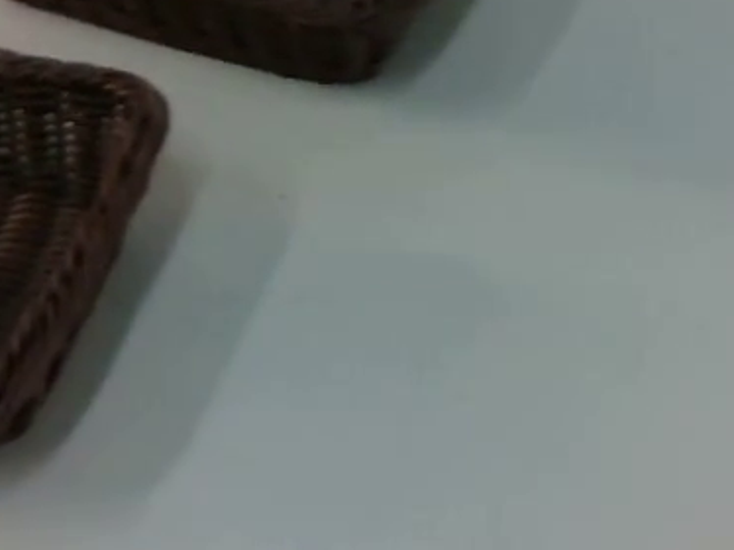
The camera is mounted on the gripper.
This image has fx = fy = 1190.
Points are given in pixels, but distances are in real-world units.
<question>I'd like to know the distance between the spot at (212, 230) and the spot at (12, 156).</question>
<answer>Roughly 0.097 meters.</answer>
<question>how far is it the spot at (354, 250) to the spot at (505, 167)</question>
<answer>Roughly 0.087 meters.</answer>
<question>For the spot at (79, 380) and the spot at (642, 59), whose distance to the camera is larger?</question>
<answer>The spot at (642, 59).</answer>
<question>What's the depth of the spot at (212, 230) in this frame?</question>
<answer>Roughly 0.542 meters.</answer>
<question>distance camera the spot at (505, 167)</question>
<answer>Roughly 0.562 meters.</answer>
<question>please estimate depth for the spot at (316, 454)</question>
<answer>Roughly 0.455 meters.</answer>
